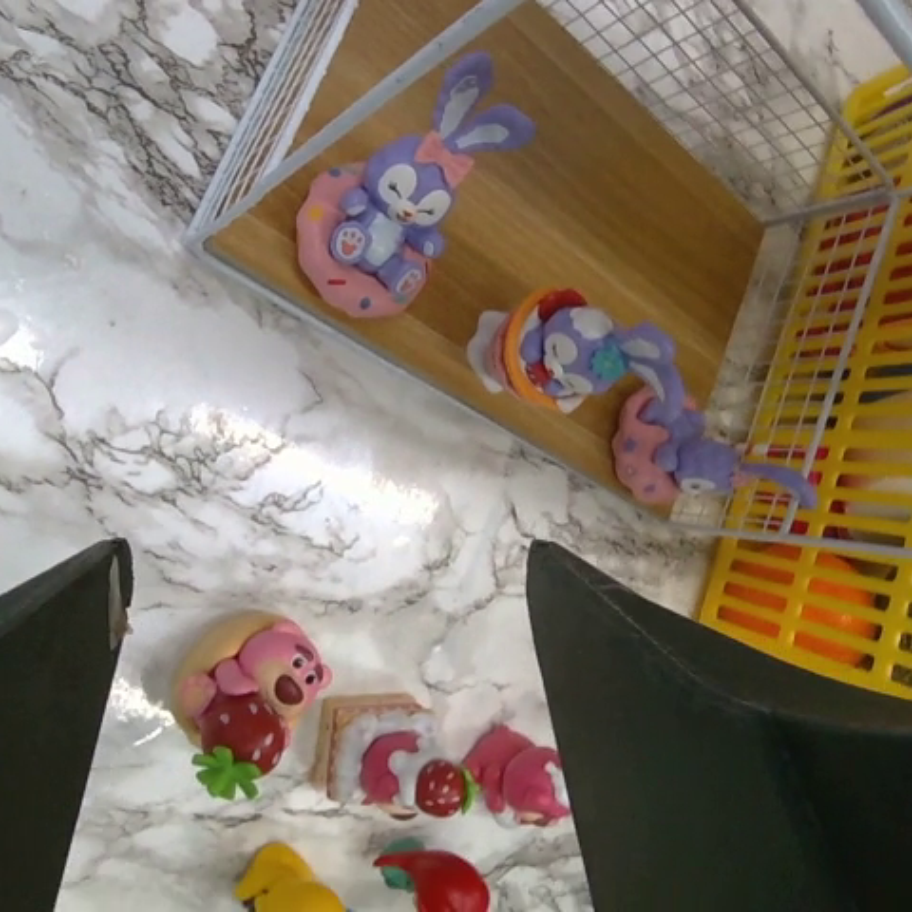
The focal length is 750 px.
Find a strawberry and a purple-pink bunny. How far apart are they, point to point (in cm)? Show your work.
Strawberry: pixel (246, 736), depth ≈ 26.4 cm
Purple-pink bunny: pixel (401, 198), depth ≈ 27.8 cm
Gap in the image plane ≈ 20.4 cm
Depth gap = 27.8 - 26.4 = 1.4 cm
Distance = √(gap in the image plane² + depth gap²) = √(20.4² + 1.4²) = 20.4 cm
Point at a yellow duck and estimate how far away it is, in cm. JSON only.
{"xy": [280, 882], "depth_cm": 30.5}
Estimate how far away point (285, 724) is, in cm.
28.7
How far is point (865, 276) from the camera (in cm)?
41.8
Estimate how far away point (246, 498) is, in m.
0.314
